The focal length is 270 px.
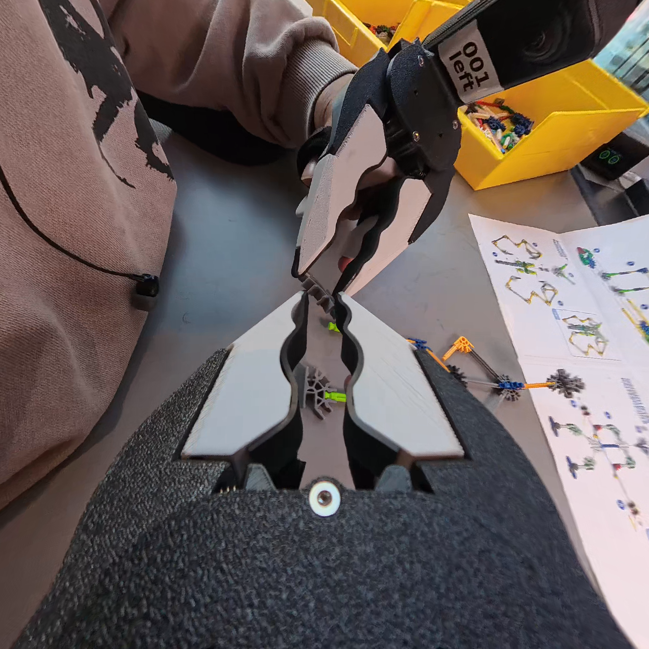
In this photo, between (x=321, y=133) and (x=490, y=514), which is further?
(x=321, y=133)

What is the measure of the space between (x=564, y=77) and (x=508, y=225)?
318 millimetres

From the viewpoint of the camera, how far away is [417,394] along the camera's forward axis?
0.259 ft

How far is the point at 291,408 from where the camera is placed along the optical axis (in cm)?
7.5

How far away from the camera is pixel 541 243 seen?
0.35 m

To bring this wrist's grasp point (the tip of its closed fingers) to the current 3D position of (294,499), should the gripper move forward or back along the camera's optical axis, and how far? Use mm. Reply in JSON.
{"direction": "back", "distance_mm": 101}

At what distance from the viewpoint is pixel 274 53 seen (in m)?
0.20

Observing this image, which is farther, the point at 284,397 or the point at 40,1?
the point at 40,1

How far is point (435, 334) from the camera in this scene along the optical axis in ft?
0.80

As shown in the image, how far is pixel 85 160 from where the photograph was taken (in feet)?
0.43

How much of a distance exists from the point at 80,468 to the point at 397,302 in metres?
0.24

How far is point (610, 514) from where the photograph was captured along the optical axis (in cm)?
20.8

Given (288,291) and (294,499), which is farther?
(288,291)

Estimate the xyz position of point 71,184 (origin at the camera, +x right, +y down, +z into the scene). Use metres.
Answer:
(-0.118, -0.065, 0.127)

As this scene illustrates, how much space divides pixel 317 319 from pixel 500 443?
0.538 feet

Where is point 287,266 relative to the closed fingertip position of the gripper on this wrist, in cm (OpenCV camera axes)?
(-3.2, -3.6, 8.1)

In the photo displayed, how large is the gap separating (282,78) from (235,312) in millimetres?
191

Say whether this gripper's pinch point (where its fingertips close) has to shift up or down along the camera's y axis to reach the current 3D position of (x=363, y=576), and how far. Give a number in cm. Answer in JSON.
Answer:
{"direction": "down", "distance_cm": 5.4}

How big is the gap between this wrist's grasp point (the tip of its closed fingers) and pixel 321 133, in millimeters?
108

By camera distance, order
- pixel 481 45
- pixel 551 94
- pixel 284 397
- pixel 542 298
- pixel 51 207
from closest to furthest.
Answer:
pixel 284 397 < pixel 51 207 < pixel 481 45 < pixel 542 298 < pixel 551 94

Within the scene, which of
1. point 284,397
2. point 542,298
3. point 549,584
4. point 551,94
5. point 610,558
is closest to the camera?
point 549,584

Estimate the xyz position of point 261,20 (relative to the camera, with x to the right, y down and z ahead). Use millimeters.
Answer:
(-48, -230, 206)

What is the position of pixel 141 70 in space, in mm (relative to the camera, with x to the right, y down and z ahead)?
(-161, -224, 240)

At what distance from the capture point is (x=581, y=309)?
0.31 meters

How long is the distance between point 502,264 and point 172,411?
0.35 meters

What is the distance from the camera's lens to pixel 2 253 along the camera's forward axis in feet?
0.34

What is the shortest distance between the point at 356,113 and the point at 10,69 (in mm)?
143
